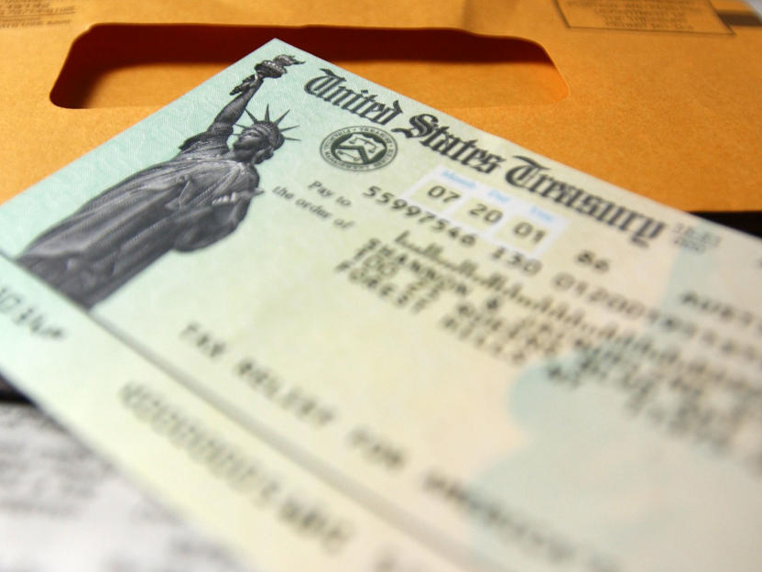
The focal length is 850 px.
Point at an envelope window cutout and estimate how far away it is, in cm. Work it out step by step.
Position in the image: (359, 51)
Opposite edges: (68, 60), (560, 74)
Apparent size = √((560 - 68)² + (74 - 60)²) = 492 px
Physical size ≈ 10.3 cm
Depth = focal length × physical size / apparent size = 850 × 10.3 / 492 = 17.8 cm
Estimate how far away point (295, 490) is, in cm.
10.0
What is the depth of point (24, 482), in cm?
11.5
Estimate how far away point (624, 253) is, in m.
0.121
